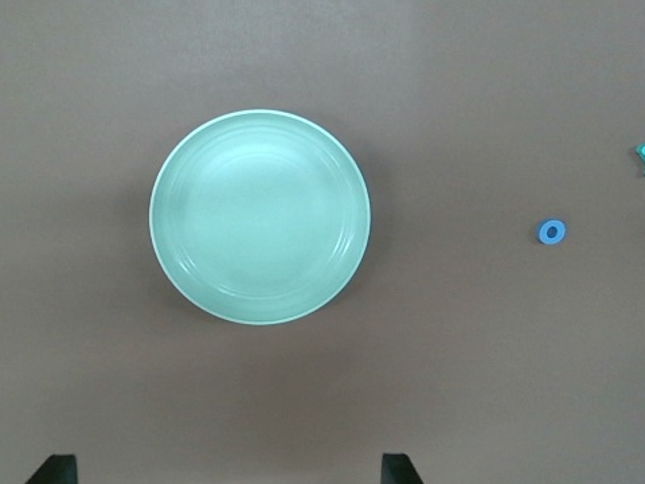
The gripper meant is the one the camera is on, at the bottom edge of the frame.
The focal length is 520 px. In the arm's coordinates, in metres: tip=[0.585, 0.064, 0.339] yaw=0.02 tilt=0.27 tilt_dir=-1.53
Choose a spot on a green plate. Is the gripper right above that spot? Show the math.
Green plate: pixel (261, 206)
Going straight down, the gripper lands at: (248, 208)
Gap right in the image: about 0.011 m
Gap up in the image: about 0.001 m
Image right, in the arm's axes = (cos(yaw), sin(yaw)) = (cos(0.02), sin(0.02)) = (1.000, 0.020)
Image up, in the arm's axes = (-sin(yaw), cos(yaw)) = (-0.020, 1.000)
Move = gap right * image right + gap up * image up = 0.011 * (1.000, 0.020) + 0.001 * (-0.020, 1.000) = (0.011, 0.001) m
New position = tip + move = (0.585, 0.064) + (0.011, 0.001) = (0.596, 0.065) m
Length of the move = sqrt(0.011^2 + 0.001^2) = 0.011 m
Lined up (within 0.02 m)? 0.011 < 0.02, so yes
